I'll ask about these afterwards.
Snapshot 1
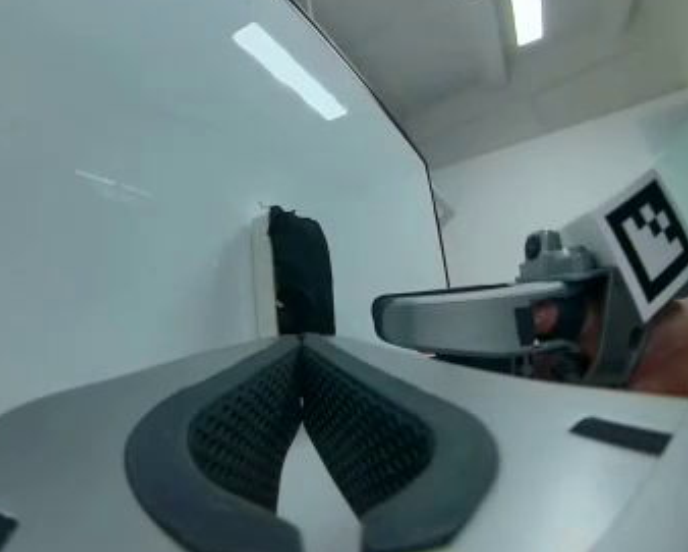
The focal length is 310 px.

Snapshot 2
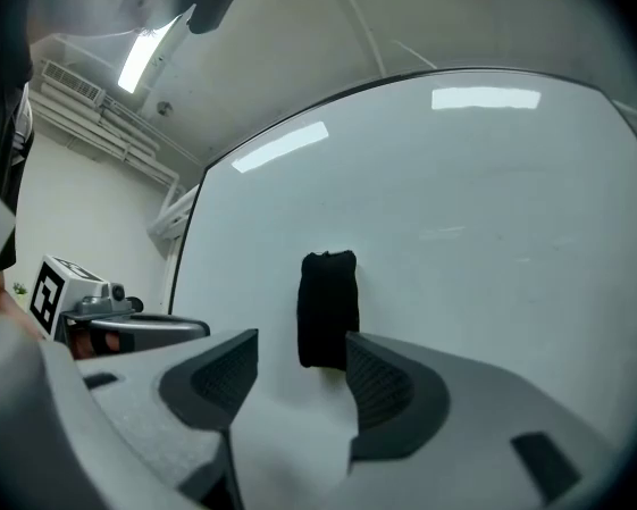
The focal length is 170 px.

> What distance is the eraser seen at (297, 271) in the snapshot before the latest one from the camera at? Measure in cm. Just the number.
21
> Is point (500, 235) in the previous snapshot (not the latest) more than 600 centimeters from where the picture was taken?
No.
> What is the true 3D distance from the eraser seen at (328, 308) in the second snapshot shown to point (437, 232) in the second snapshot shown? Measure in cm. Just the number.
13
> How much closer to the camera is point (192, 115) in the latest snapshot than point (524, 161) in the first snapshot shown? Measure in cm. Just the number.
120
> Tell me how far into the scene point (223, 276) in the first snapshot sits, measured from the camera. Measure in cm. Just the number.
19
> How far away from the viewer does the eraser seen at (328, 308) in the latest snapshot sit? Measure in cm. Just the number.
14
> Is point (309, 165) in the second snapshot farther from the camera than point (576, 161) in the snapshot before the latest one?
No.
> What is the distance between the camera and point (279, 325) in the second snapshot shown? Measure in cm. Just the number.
20
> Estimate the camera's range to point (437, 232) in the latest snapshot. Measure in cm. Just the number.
15
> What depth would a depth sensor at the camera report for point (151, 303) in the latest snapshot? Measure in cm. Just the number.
172
